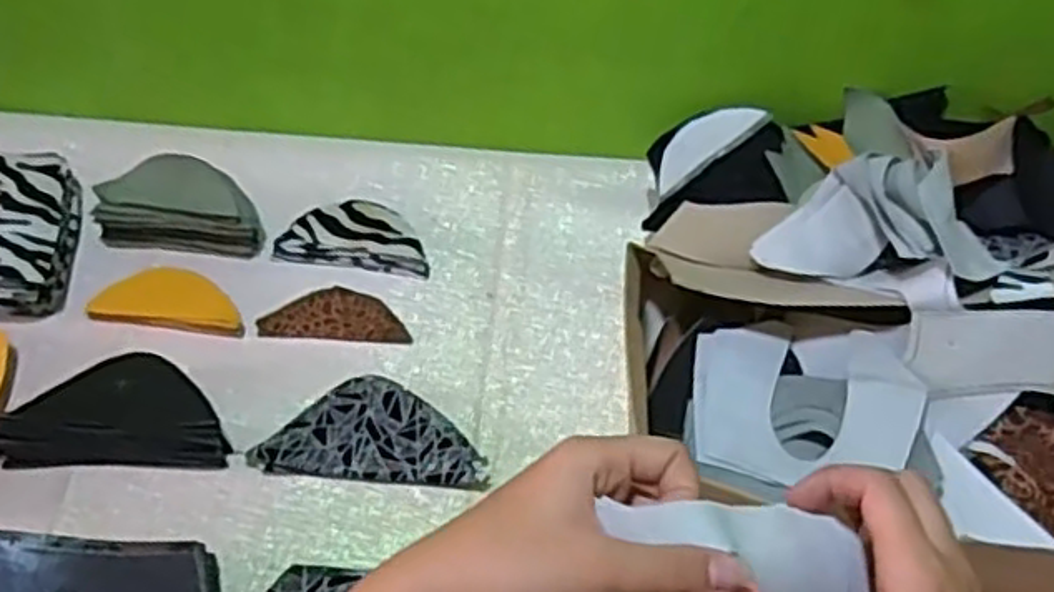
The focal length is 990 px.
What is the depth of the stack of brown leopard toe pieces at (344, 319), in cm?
72.1
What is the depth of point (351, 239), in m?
0.75
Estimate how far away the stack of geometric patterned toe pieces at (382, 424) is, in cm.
65.7
